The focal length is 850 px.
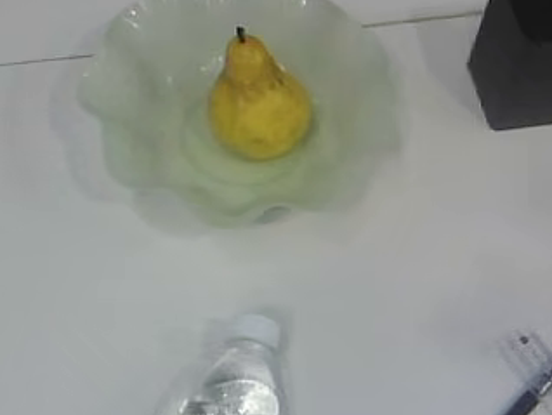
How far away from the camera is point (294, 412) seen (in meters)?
0.546

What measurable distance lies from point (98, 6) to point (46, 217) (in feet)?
0.651

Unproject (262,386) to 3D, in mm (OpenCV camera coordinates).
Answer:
(-8, 107, 512)

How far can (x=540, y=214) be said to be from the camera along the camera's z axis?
0.628 meters

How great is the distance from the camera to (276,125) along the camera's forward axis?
602mm

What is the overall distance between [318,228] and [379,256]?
0.049 m

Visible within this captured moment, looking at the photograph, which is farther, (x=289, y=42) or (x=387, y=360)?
(x=289, y=42)

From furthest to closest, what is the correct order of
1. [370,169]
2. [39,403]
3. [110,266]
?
[370,169] > [110,266] > [39,403]

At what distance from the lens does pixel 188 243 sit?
23.99 inches

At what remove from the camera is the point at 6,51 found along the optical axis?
2.281 feet

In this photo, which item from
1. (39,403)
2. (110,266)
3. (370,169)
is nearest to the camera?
(39,403)

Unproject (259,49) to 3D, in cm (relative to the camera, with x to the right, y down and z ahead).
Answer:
(-1.0, -10.6, 59.0)

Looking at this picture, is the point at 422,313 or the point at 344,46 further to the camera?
the point at 344,46

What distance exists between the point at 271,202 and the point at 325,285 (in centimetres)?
7.2

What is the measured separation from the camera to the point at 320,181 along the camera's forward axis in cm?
62.4

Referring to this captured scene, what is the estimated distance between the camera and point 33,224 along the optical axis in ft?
2.021

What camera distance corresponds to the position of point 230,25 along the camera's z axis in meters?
0.678

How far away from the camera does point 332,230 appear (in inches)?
24.32

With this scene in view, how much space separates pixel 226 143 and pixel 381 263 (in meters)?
0.140

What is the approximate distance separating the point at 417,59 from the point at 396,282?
208 mm

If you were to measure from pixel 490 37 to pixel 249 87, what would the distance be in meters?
0.192

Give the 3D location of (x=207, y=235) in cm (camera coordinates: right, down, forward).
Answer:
(-4.8, 2.0, 61.4)

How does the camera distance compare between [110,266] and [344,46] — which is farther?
[344,46]
